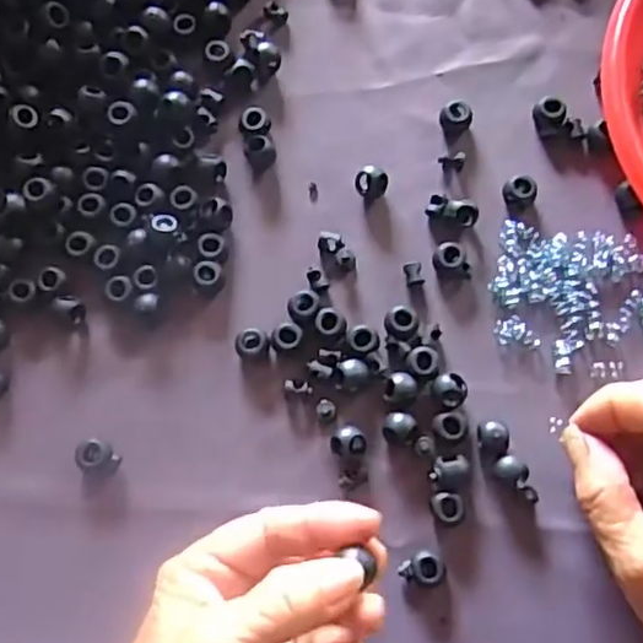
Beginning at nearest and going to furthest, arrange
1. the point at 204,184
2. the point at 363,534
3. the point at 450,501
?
the point at 363,534
the point at 450,501
the point at 204,184

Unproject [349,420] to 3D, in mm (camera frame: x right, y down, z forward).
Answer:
(12, 44, 333)

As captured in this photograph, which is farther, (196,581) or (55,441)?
(55,441)

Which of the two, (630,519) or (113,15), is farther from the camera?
(113,15)

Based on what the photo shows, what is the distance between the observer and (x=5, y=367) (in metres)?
0.338

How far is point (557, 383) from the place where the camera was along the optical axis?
1.098 ft

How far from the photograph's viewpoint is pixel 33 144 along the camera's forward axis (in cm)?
34.3

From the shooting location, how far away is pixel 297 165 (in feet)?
1.178

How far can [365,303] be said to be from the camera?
1.130 feet

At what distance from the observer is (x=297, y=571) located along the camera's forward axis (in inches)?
10.05

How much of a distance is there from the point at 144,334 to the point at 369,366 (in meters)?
0.105

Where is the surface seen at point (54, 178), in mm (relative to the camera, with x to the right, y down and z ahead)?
(-125, -67, 344)

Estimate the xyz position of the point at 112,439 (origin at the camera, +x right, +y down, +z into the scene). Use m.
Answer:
(-0.093, 0.053, 0.329)

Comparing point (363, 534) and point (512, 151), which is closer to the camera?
point (363, 534)

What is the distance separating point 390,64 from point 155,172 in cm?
13.0

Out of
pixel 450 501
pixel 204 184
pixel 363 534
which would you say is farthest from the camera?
pixel 204 184

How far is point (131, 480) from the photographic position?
326 millimetres

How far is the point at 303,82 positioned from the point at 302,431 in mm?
172

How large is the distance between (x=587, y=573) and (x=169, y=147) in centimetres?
26.6

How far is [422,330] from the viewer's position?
33.9 cm

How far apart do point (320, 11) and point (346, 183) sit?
94 mm

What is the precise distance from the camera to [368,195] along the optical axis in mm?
353
